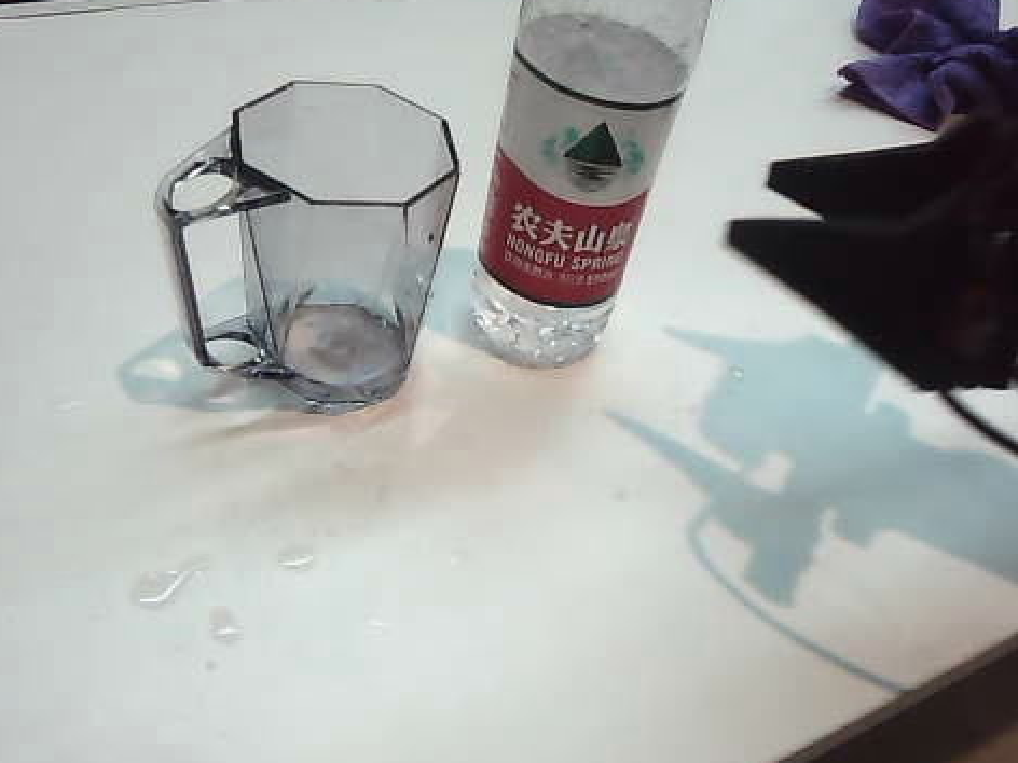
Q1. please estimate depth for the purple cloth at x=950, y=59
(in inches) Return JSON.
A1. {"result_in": 25.5}

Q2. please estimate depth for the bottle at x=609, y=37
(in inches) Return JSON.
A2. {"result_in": 13.7}

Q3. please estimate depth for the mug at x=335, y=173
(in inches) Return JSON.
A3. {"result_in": 15.0}

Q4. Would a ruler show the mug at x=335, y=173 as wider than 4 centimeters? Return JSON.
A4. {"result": true}

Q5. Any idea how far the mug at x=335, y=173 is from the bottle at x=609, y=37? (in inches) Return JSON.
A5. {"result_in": 4.5}

